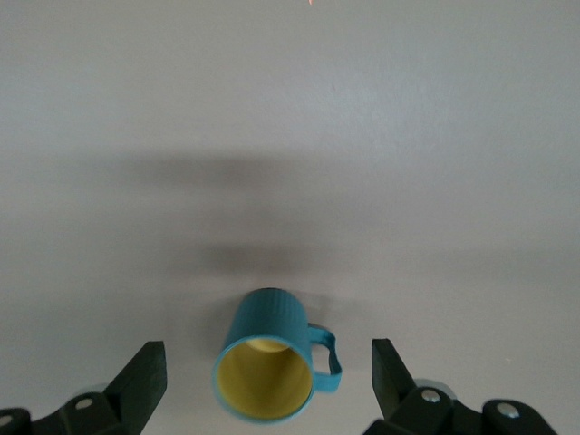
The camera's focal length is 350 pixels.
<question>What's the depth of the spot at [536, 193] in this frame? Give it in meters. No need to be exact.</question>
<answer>Roughly 0.34 m.</answer>
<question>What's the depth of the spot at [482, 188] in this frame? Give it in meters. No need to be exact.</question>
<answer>Roughly 0.34 m.</answer>
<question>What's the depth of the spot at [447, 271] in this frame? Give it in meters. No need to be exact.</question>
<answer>Roughly 0.36 m.</answer>
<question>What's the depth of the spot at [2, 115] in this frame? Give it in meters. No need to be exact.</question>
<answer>Roughly 0.33 m.</answer>
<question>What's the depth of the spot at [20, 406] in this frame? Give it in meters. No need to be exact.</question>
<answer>Roughly 0.40 m.</answer>
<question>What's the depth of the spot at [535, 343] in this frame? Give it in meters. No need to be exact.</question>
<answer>Roughly 0.37 m.</answer>
